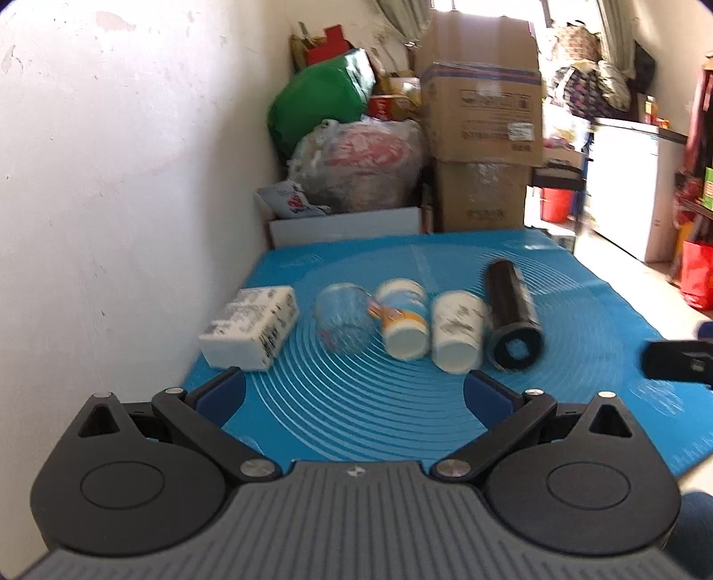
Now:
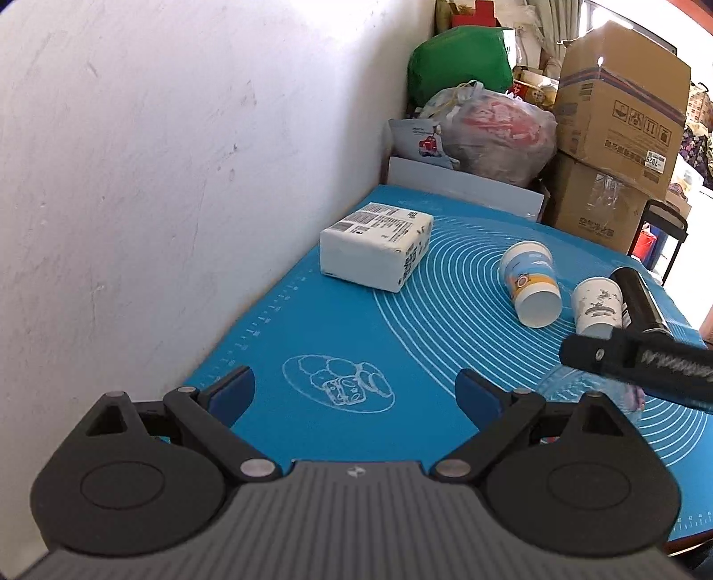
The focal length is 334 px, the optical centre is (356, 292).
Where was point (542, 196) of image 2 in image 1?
[417, 210]
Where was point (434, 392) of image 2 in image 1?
[299, 447]
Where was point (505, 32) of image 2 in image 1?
[349, 58]
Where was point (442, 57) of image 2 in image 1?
[294, 106]
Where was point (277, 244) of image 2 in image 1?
[169, 358]
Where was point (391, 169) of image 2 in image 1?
[274, 233]
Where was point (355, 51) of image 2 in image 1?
[189, 158]
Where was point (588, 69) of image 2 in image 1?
[429, 68]
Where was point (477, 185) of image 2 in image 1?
[353, 222]
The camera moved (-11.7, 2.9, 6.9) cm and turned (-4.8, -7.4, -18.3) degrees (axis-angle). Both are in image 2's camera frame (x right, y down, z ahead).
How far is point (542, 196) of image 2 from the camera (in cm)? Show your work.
Match in image 1: (417, 210)
Lens distortion: too large to triangulate
Estimated depth ~ 64.1 cm
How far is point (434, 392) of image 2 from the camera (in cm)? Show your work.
Match in image 1: (299, 447)
Lens distortion: too large to triangulate
Estimated depth ~ 24.2 cm
